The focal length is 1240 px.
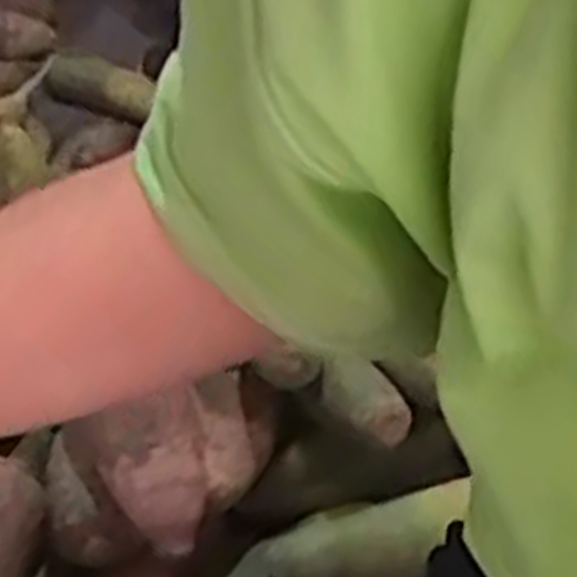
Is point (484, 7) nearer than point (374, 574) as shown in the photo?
Yes

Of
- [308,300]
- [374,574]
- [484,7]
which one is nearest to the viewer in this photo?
[484,7]

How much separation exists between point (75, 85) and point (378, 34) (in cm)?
123.8

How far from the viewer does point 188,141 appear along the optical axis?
0.39 meters

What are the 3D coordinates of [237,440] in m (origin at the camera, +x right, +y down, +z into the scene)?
(-0.035, 0.105, 0.854)

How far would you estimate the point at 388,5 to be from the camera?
27.2 centimetres

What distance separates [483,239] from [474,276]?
1.0 cm

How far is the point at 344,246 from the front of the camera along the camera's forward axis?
342 mm

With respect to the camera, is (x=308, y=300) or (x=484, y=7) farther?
(x=308, y=300)

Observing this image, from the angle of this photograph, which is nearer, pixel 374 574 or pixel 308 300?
pixel 308 300

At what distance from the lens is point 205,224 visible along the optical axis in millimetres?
399

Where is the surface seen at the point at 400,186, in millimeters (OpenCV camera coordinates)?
(26, -24, 295)

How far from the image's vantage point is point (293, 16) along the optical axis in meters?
0.28

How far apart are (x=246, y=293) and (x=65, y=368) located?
0.06 metres

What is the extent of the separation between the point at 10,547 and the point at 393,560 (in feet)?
0.80

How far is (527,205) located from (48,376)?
7.82 inches

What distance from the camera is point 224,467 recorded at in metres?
0.83

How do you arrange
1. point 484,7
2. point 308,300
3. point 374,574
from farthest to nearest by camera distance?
point 374,574 → point 308,300 → point 484,7

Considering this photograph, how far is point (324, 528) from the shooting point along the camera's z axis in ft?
2.71

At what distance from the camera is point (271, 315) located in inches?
15.84

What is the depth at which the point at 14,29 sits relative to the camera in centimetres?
171.2

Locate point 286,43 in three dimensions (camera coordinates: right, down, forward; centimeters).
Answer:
(0.0, -5.5, 28.7)

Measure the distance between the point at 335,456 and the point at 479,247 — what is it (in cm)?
63.8
